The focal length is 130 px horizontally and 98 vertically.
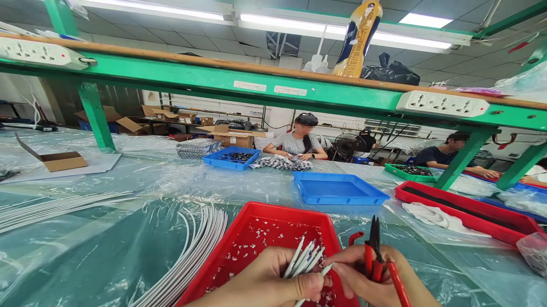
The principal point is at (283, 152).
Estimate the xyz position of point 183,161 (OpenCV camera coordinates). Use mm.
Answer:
(-562, 70, 749)

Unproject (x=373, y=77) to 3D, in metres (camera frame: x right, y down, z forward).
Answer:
(0.241, -0.269, 0.358)

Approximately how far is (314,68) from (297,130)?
775mm

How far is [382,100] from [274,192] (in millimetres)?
530

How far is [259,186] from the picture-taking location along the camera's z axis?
0.581 m

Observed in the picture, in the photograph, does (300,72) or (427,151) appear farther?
(427,151)

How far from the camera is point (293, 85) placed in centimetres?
30.5

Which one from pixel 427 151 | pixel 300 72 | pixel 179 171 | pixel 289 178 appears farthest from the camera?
pixel 427 151

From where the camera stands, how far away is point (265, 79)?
0.986 ft

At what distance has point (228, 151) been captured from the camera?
1035mm

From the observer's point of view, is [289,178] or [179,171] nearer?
[179,171]

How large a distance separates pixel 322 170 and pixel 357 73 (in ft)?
2.366

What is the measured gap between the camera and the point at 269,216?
1.342 ft

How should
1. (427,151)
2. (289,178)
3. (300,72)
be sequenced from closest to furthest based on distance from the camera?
(300,72) → (289,178) → (427,151)

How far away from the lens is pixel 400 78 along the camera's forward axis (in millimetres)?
343

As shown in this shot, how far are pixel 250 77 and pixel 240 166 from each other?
1.875 ft

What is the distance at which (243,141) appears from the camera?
1154mm

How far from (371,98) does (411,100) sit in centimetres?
7.8

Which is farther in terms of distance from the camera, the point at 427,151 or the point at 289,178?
the point at 427,151

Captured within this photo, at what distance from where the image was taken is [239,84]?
30.8cm

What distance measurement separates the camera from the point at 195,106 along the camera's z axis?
307.8cm

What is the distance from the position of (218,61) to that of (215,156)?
2.223ft

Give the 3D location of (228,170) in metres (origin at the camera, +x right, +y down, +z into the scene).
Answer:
(-0.306, 0.129, 0.732)
